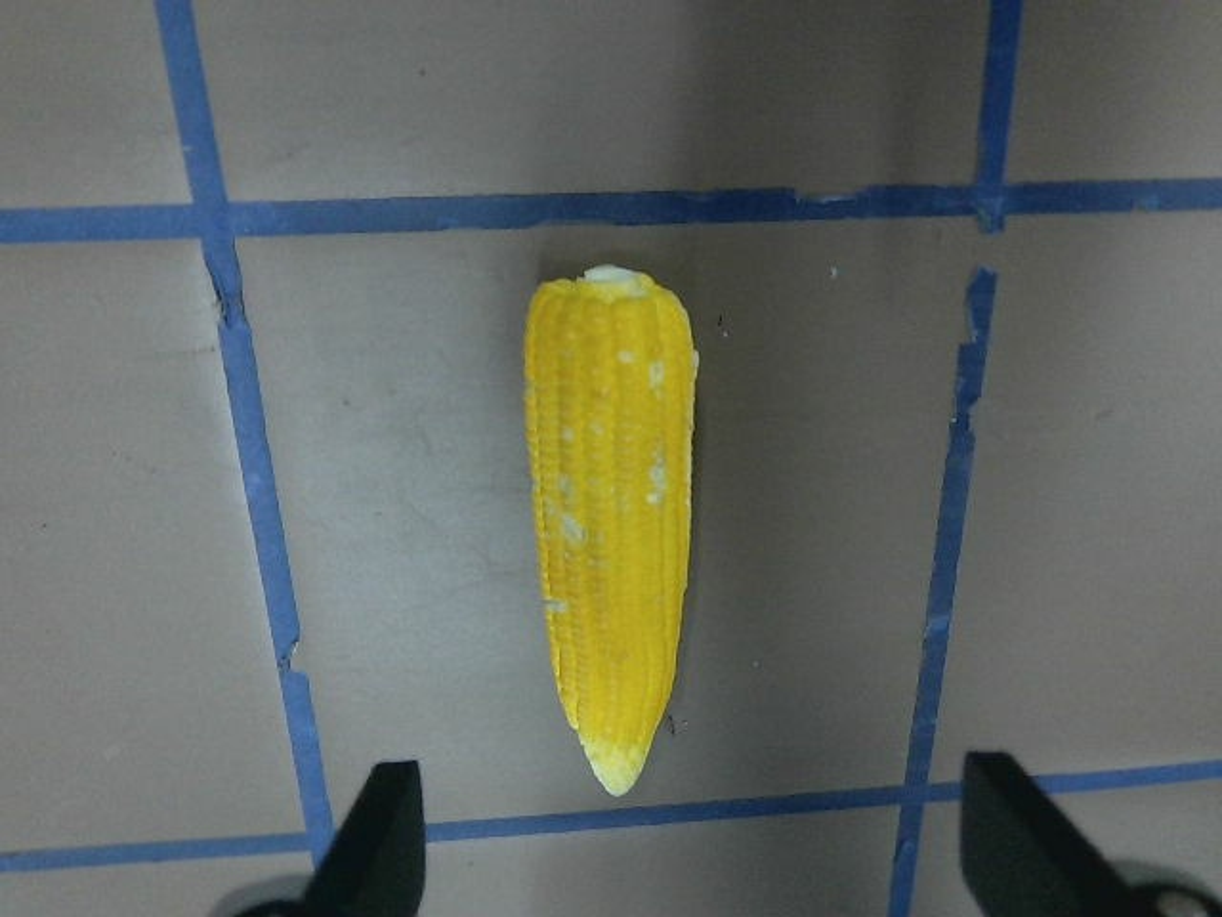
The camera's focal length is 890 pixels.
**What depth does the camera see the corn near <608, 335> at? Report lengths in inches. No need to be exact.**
9

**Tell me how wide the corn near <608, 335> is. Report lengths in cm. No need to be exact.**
5

